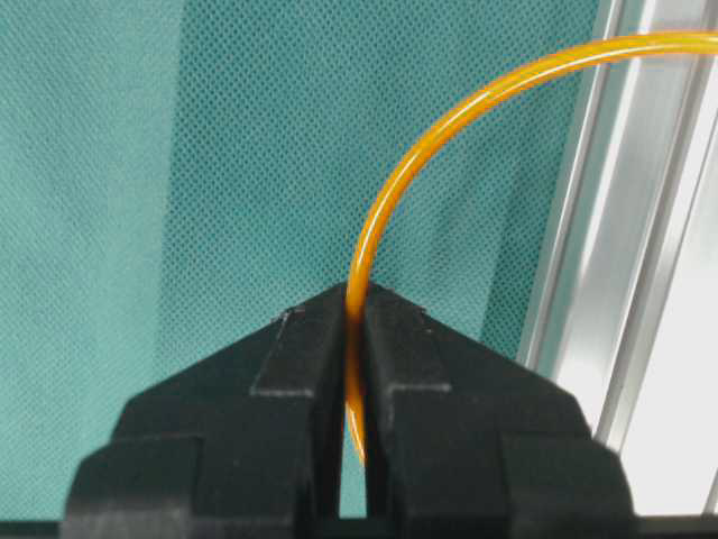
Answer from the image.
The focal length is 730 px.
i need the depth for the point at (110,283) 18 cm
When you look at this picture and think about how far things are from the camera, which would you say is nearer, the point at (645,82) or the point at (107,208)? The point at (645,82)
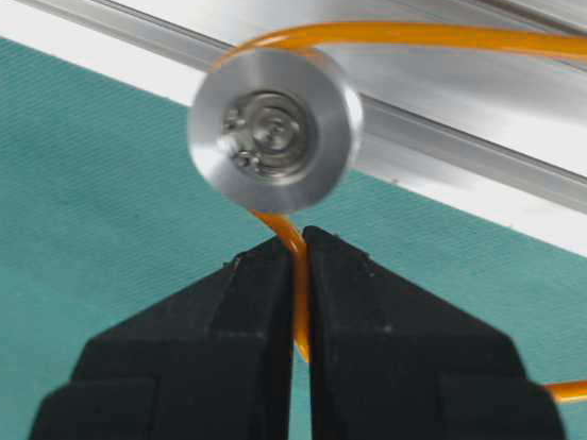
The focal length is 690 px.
i need the depth for the point at (28,131) 22 cm
When you look at this picture and think about how far things are from the camera, which would you say is nearer, the point at (326,110) or the point at (374,402)? The point at (374,402)
